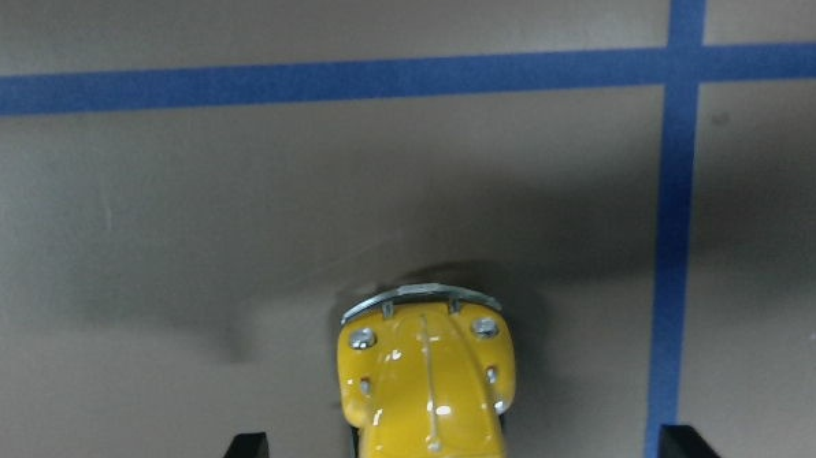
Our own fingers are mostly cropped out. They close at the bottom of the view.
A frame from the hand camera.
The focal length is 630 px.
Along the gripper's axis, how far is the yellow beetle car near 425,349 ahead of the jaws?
0.4 inches
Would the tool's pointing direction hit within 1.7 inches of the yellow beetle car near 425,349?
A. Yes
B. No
A.
